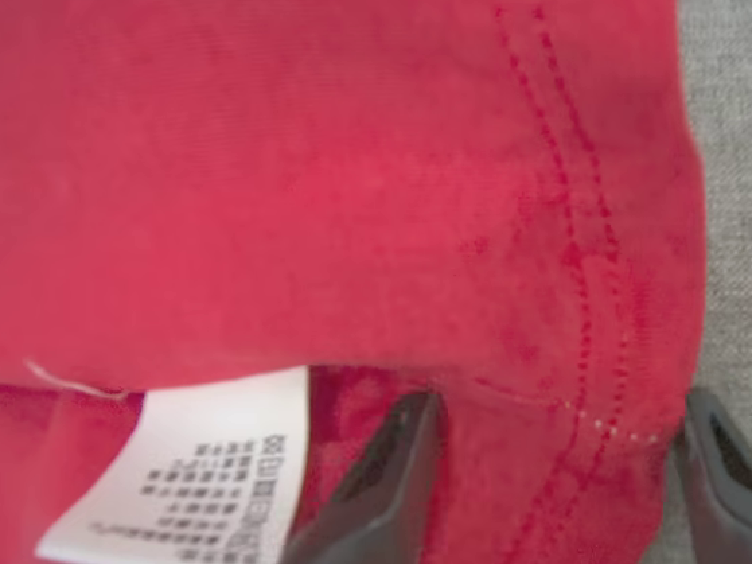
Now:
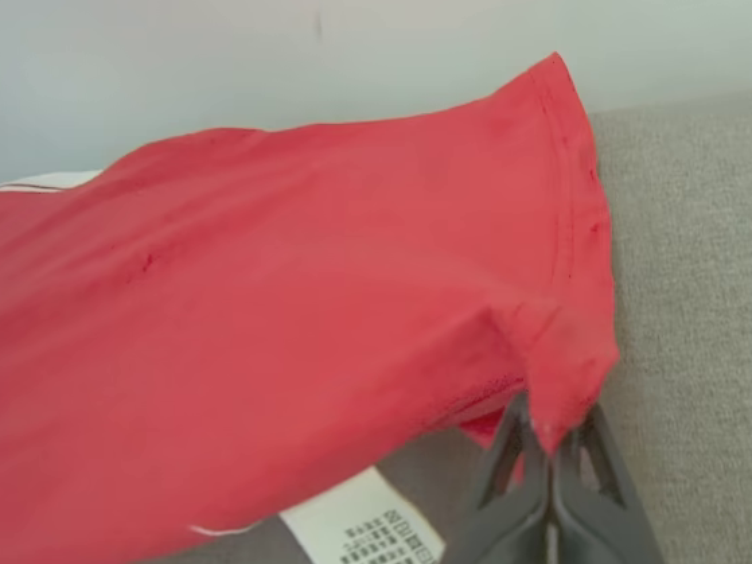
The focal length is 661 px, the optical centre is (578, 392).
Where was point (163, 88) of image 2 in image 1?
out of view
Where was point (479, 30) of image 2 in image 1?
out of view
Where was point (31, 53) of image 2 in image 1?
out of view
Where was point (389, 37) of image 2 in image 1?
out of view
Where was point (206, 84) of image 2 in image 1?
out of view
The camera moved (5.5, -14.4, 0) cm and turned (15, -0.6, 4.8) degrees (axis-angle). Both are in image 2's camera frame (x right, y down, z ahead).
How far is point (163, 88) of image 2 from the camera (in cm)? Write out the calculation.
Same point in image 1: out of view, so can't triangulate
Depth ≈ 43.1 cm
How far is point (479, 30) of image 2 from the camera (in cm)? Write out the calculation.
Same point in image 1: out of view, so can't triangulate
Depth ≈ 40.4 cm
